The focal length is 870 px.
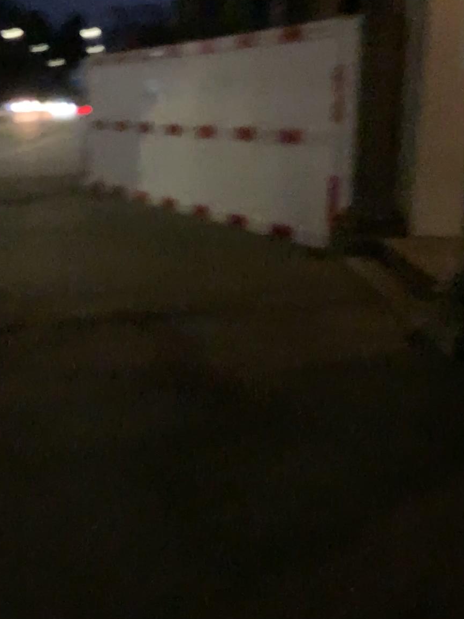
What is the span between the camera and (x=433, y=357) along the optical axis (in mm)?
4670

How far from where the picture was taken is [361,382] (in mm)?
4326

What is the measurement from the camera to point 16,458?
3.41 m

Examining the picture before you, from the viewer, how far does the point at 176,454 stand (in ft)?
11.3

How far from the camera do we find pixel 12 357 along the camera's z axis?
4.70 meters

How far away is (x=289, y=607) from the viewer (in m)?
2.43

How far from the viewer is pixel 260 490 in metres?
3.15

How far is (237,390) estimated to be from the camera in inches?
165

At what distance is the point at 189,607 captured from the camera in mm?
2428

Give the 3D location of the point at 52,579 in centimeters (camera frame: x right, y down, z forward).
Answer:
(-51, 77, 256)
